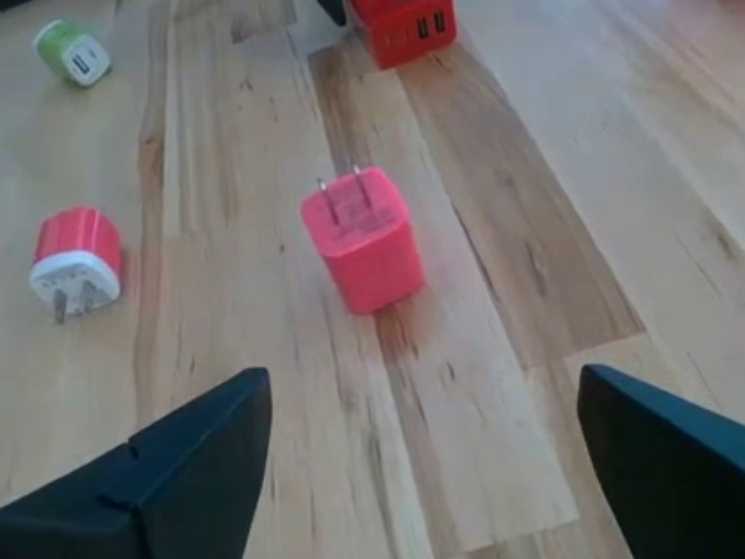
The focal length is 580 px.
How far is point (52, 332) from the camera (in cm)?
25.4
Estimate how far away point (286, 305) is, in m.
0.23
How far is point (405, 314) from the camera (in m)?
0.22
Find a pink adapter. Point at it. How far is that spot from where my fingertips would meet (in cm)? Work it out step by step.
Where the fingertips would meet: pixel (438, 387), depth ≈ 10.9 cm
Pink adapter: pixel (368, 239), depth ≈ 19.2 cm
Ahead = object depth - fingertip depth = 19.2 - 10.9 = 8.3 cm
Right of the fingertips ≈ -1.5 cm
Down from the fingertips ≈ -3.5 cm
Total distance = √(ahead² + right² + down²) = √(8.3² + (-1.5)² + (-3.5)²) = 9.1 cm
